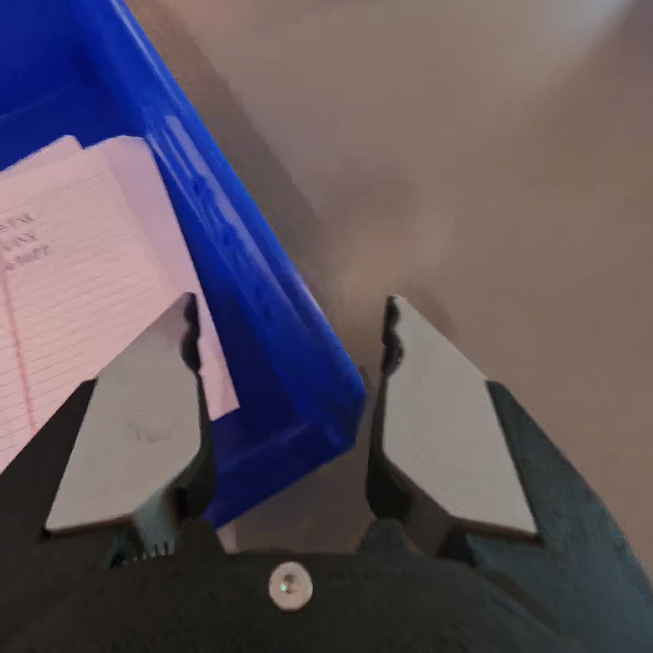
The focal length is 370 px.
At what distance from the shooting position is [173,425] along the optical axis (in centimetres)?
7.5

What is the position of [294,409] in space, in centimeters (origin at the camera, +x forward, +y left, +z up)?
(17.9, 1.7, -4.1)

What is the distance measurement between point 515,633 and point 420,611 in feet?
0.037

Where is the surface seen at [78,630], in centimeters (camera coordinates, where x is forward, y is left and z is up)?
(4.3, 3.1, -3.8)

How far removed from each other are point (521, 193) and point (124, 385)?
0.229 metres

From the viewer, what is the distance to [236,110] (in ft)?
0.765

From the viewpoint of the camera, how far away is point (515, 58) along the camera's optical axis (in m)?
0.252

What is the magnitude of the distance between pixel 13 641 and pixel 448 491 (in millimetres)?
67

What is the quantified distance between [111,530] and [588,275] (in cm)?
23.8

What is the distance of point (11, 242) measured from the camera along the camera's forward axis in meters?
0.197

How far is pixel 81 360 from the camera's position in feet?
0.597

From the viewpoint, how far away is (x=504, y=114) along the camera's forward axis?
239 mm

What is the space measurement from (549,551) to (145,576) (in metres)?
0.061

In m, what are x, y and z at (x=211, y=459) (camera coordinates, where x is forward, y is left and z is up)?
(0.073, 0.024, -0.027)

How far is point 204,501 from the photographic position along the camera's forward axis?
7.4 cm

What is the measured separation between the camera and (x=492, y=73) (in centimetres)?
24.8

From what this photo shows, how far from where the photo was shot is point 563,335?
0.200 metres
